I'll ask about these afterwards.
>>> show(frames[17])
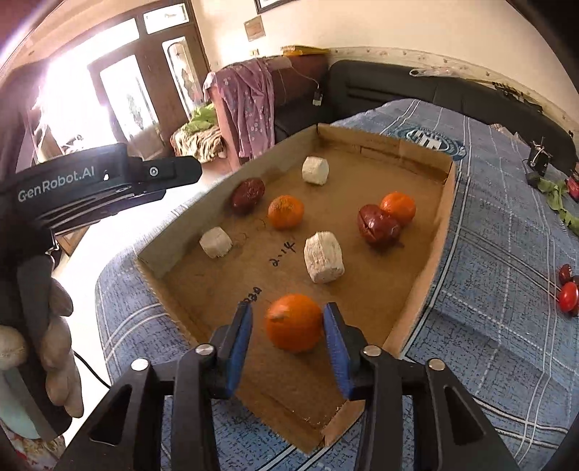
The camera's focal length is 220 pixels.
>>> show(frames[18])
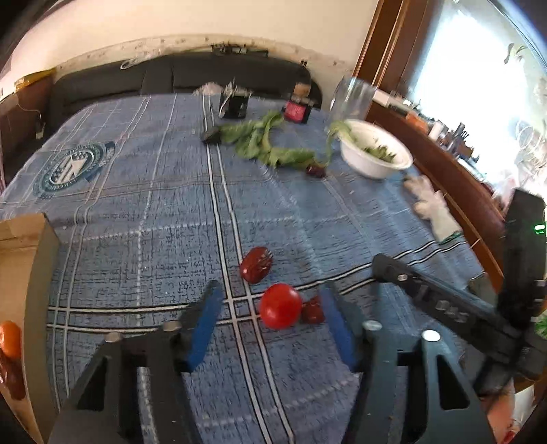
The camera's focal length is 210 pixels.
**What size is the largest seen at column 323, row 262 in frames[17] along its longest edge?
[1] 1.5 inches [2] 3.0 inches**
[1]

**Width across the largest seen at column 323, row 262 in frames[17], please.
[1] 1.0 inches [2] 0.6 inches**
[1]

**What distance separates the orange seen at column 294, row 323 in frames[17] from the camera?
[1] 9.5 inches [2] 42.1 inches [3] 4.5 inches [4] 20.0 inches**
[3]

